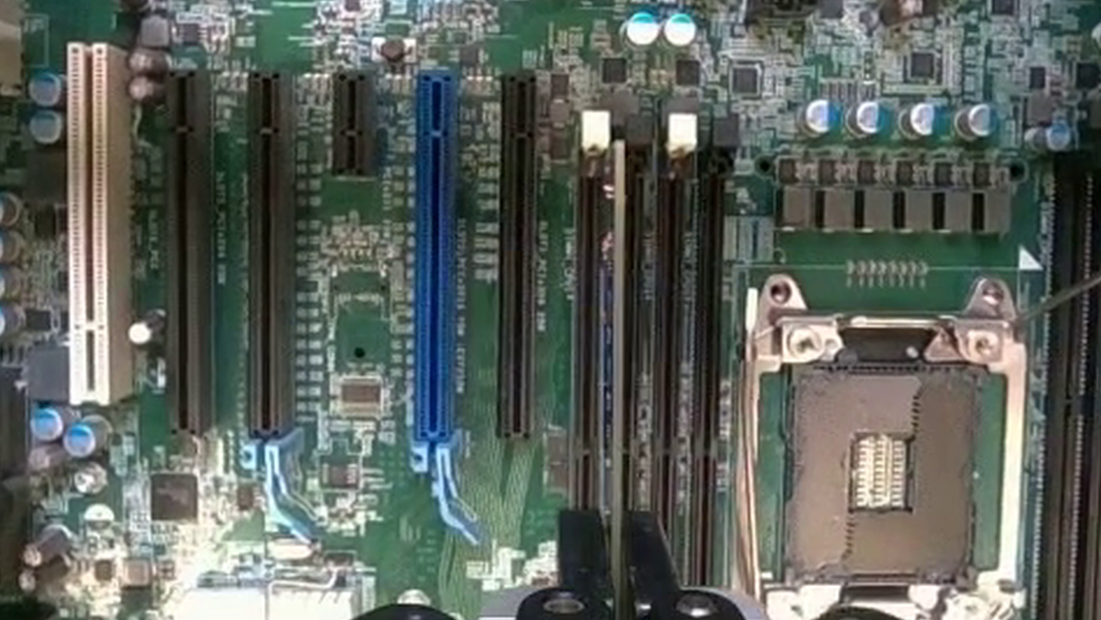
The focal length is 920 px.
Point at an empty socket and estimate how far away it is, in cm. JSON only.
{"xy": [886, 460], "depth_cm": 23.7}
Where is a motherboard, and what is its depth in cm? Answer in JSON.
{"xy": [356, 296], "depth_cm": 23.3}
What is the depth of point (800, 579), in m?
0.236
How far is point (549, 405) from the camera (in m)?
0.235
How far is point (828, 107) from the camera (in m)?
0.227
